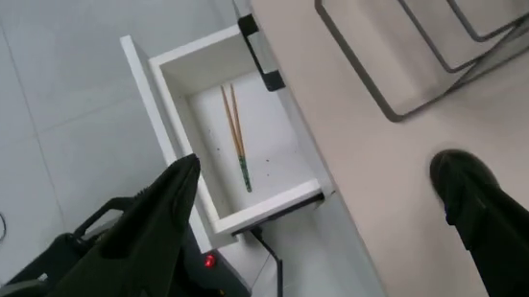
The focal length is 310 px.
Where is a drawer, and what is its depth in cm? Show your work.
Location: (181, 76)
Endpoints: (198, 40), (266, 218)
Size in pixels = √((266 − 198)² + (218 − 40)²) = 191 px
True size ≈ 33.0 cm
Distance from the camera = focal length × true size ÷ size in pixels = 310 × 33.0 ÷ 191 = 53.6 cm
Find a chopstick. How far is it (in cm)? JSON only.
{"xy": [237, 135], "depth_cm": 65.2}
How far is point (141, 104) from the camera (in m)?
1.058
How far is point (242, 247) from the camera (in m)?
0.749
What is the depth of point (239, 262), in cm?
74.3
